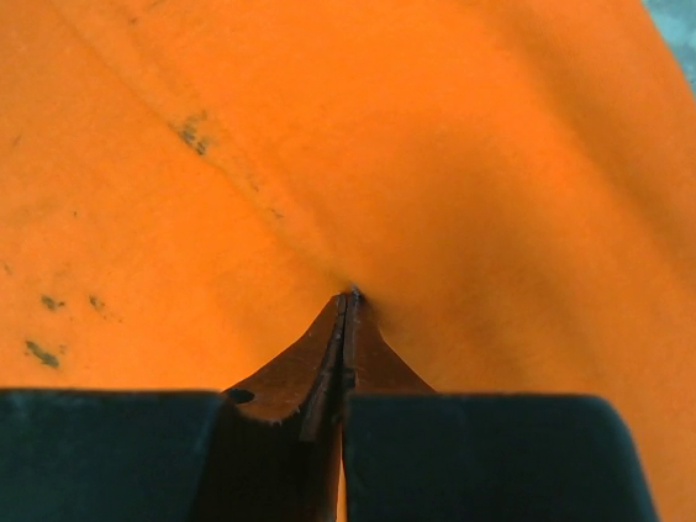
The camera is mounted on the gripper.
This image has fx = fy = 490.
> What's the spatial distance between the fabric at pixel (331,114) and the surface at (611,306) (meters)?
0.099m
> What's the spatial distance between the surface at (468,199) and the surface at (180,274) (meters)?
0.089m
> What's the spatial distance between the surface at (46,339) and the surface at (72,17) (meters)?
0.101m
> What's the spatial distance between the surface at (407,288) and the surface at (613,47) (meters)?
0.084m
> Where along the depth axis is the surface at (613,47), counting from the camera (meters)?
0.117m
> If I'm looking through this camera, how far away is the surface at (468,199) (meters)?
0.136m
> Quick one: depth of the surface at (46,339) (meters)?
0.163m
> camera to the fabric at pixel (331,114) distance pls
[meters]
0.128m
